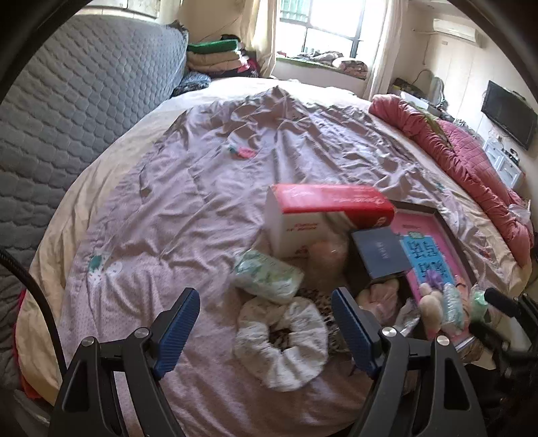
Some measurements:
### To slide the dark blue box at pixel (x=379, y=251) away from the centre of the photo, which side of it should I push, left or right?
left

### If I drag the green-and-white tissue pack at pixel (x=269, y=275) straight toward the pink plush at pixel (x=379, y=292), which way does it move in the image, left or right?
right

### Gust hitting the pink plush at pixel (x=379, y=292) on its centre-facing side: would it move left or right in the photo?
right

